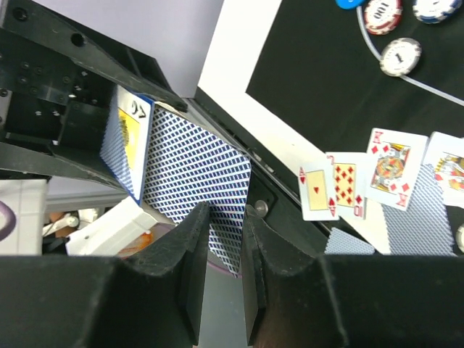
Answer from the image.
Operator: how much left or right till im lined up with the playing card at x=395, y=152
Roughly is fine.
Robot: right: 20cm
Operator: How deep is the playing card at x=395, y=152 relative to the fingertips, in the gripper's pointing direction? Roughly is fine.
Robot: approx. 15cm
